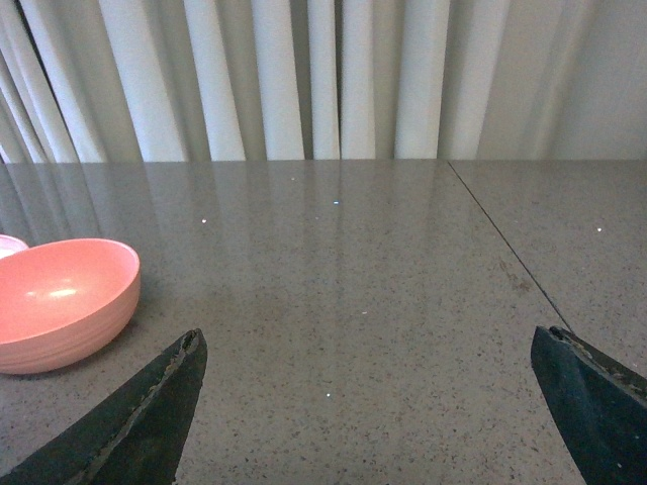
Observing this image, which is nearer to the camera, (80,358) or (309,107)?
(80,358)

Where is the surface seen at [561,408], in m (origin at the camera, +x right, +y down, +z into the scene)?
(0.053, 0.036, 0.089)

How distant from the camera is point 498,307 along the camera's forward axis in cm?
35.8

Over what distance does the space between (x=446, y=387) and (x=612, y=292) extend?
0.213m

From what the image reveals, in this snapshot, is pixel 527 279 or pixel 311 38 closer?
pixel 527 279

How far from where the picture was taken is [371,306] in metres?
0.362

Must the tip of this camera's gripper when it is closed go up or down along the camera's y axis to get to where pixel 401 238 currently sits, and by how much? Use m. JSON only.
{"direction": "up", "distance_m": 0.032}

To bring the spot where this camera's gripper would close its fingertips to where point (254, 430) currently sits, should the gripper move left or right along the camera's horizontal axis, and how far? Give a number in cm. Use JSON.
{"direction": "left", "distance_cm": 5.2}

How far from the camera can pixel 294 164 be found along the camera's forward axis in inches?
27.30

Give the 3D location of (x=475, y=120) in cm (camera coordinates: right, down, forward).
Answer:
(26.3, -22.0, 69.5)

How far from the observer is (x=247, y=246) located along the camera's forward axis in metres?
0.462

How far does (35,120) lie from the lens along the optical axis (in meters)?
0.695

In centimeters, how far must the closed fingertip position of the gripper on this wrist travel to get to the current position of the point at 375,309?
26.2

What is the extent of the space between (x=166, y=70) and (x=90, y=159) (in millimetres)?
222

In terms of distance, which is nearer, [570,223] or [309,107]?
[570,223]

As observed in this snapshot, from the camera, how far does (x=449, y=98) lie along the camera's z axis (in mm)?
691

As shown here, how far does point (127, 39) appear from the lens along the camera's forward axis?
0.620 metres

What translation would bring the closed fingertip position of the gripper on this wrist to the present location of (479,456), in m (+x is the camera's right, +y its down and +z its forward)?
(0.085, 0.103, 0.138)

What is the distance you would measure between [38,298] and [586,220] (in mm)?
606

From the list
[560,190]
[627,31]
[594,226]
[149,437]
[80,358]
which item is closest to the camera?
[149,437]

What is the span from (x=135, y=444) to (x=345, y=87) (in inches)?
26.22

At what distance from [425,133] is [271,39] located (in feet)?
0.974

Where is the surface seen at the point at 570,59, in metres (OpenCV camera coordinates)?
(0.409, -0.313, 0.660)

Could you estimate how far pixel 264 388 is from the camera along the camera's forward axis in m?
0.285

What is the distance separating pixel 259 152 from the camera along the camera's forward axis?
745 mm

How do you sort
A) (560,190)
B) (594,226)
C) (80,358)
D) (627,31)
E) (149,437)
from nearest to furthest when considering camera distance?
(149,437), (80,358), (594,226), (560,190), (627,31)

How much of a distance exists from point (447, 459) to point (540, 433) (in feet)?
0.211
